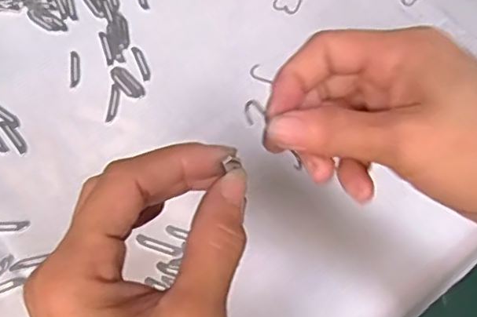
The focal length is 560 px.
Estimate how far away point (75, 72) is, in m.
0.438
